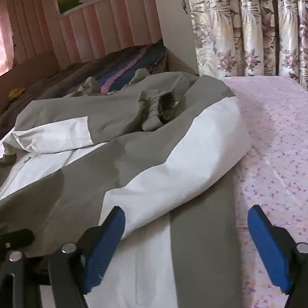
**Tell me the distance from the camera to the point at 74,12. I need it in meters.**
Roughly 2.62 m.

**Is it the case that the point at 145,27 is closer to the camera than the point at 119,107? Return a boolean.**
False

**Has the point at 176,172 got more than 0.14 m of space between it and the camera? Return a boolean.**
True

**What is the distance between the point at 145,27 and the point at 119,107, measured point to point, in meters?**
Roughly 2.98 m.

